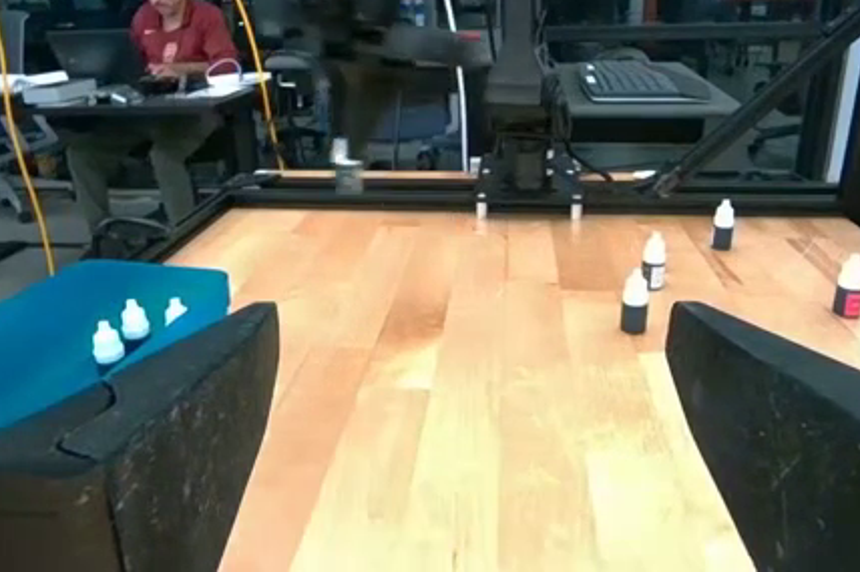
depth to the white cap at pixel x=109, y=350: 41.0 centimetres.
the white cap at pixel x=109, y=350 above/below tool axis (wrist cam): Down by 16.4 centimetres.
